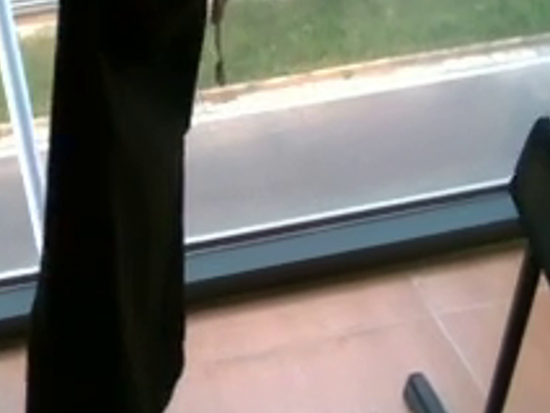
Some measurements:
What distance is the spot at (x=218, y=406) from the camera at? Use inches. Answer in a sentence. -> The spot at (x=218, y=406) is at a depth of 55.8 in.
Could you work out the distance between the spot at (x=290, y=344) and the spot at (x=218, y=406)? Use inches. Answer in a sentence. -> The spot at (x=218, y=406) lies at a distance from the spot at (x=290, y=344) of about 7.3 in.
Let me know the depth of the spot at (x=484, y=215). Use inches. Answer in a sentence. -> The depth of the spot at (x=484, y=215) is 67.9 in.
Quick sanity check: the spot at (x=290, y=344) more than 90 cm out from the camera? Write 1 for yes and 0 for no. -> 1
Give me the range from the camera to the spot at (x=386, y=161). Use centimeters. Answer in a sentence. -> The range from the camera to the spot at (x=386, y=161) is 167.5 cm.
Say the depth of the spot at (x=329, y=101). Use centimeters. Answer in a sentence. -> In camera coordinates, the spot at (x=329, y=101) has a depth of 156.9 cm.
